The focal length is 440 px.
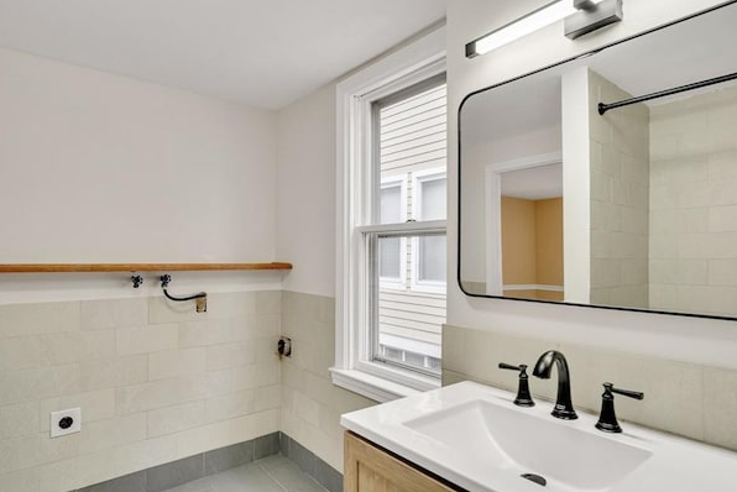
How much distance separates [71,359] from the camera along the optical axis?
2.19 metres

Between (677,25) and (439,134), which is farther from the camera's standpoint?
(439,134)

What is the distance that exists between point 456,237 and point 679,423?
33.5 inches

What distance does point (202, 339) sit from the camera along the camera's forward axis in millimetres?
2601

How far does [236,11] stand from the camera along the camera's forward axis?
5.91 ft

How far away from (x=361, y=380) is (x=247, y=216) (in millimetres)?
1333

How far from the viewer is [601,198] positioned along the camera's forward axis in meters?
1.23

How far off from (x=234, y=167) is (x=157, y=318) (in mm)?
1036

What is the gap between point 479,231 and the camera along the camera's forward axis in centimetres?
156

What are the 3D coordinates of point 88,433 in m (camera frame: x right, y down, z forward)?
(-1.43, 0.96, 2.23)

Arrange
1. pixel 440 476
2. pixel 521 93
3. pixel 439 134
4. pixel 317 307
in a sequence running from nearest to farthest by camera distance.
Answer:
pixel 440 476 → pixel 521 93 → pixel 439 134 → pixel 317 307

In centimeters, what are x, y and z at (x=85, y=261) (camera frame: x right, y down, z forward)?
(-148, 8, 228)

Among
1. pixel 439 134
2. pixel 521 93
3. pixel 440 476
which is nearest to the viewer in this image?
pixel 440 476

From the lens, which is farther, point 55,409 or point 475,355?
point 55,409

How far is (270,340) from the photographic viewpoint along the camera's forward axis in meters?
2.87

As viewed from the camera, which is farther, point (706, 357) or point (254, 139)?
point (254, 139)

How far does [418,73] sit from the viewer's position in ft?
6.83

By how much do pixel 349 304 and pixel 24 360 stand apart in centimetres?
159

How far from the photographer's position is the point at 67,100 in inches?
88.9

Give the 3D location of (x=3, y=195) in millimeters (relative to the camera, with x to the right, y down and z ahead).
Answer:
(-1744, -239, 2081)

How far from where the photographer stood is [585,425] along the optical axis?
3.68ft

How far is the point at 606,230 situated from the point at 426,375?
1.15m

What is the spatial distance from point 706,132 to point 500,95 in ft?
2.03
